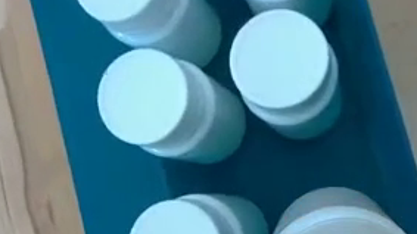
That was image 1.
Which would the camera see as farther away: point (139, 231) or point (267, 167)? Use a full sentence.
Seen from the camera, of point (139, 231) and point (267, 167) the further one is point (267, 167).
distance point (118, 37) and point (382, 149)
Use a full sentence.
Measured point to point, point (118, 37) and point (382, 149) are 12.8 cm apart.
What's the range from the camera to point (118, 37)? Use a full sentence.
The camera is separated from point (118, 37) by 21.2 cm.
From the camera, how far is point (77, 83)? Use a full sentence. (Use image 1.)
The distance between the lens and point (77, 83) is 20.8 cm.
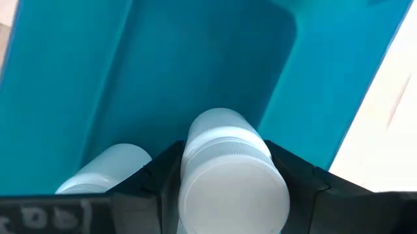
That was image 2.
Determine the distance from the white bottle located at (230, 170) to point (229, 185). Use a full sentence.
The 3D distance between the white bottle located at (230, 170) and point (229, 185) comes to 0.5 cm.
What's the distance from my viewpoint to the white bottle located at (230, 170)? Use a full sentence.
From the look of it, the white bottle located at (230, 170) is 6.5 cm from the camera.
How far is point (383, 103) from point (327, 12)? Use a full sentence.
The vector from point (383, 103) to point (327, 12) has a length of 7.7 cm.
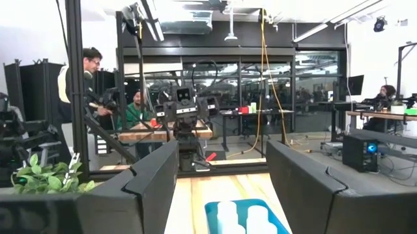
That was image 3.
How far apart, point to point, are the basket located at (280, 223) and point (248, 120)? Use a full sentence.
distance from the basket located at (280, 223) to point (248, 120) is roughly 499.3 cm
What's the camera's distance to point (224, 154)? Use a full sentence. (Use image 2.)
Measured from the camera, point (224, 154) is 6.7 cm away.
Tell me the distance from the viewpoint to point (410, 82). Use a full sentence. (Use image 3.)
The depth at point (410, 82) is 357.5 cm.
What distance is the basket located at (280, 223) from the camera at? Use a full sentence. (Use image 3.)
The depth at the basket located at (280, 223) is 35.9 cm.
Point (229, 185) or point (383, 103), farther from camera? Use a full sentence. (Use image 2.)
Of point (229, 185) and point (383, 103), the one sitting further away is point (383, 103).
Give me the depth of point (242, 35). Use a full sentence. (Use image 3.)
The depth of point (242, 35) is 488.8 cm.
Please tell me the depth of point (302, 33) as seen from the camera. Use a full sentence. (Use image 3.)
The estimated depth of point (302, 33) from the camera is 495.4 cm.
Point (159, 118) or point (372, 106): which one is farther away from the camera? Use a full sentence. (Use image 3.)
Of point (159, 118) and point (372, 106), the more remote from the camera is point (372, 106).
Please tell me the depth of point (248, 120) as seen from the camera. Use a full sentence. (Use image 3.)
Along the camera's viewing axis, point (248, 120) is 526.9 cm out.
